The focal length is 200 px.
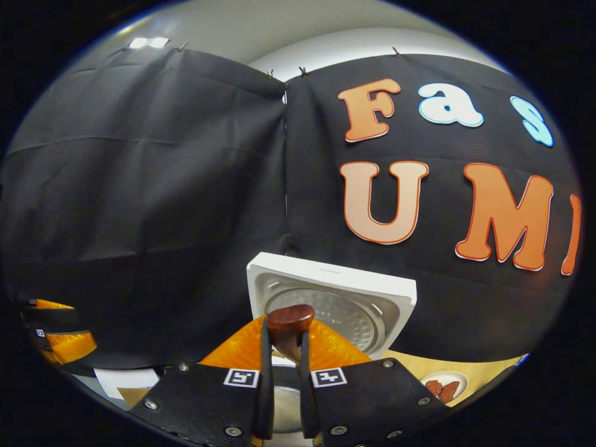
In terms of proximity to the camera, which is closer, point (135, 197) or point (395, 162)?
point (135, 197)

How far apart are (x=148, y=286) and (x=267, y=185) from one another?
66.5 cm

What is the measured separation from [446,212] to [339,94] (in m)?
0.72

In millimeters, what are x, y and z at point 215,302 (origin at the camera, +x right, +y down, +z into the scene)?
(-308, 339, 649)

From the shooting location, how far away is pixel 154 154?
0.47 meters

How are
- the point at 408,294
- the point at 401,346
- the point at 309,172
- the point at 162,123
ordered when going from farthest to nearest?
the point at 309,172
the point at 401,346
the point at 162,123
the point at 408,294

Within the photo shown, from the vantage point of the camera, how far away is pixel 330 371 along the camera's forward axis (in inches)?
2.40

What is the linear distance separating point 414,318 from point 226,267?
0.72 metres

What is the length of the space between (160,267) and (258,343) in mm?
569

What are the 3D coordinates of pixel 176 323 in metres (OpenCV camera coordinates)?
(-0.417, 0.396, 0.517)

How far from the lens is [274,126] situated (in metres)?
0.92

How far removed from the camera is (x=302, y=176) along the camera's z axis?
36.09 inches

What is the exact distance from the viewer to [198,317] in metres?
0.59

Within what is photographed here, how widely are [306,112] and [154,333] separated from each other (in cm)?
128.6

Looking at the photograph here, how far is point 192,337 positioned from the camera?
21.92 inches

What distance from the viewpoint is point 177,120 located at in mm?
520

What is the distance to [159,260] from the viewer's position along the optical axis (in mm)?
490

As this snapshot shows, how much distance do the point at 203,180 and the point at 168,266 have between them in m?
0.34

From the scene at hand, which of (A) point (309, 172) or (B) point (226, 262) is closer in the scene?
(B) point (226, 262)

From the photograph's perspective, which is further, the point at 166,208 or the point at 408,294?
the point at 166,208

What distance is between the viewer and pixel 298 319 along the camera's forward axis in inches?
4.08

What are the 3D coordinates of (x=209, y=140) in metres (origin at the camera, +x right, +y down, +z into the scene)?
(-0.323, -0.355, 0.632)

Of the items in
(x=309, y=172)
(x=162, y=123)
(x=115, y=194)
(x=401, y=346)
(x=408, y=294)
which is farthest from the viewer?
(x=309, y=172)
